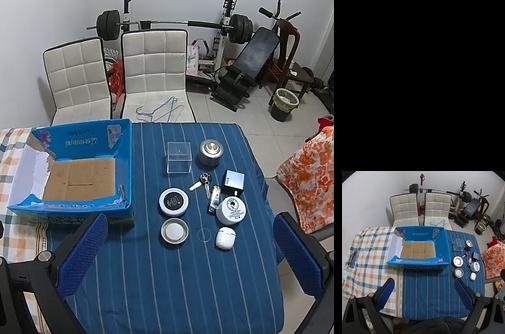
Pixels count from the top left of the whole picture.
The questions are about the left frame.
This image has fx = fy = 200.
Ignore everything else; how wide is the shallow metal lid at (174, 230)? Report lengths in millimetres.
Roughly 65 mm.
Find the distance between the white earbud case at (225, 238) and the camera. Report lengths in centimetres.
Roughly 44.4 cm.
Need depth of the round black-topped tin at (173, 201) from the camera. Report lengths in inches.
Roughly 19.2 in.
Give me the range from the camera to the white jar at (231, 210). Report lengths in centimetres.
Roughly 46.9 cm.
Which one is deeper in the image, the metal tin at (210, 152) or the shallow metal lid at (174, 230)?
The metal tin.
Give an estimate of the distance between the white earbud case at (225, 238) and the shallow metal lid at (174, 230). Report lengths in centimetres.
Roughly 12.1 cm.
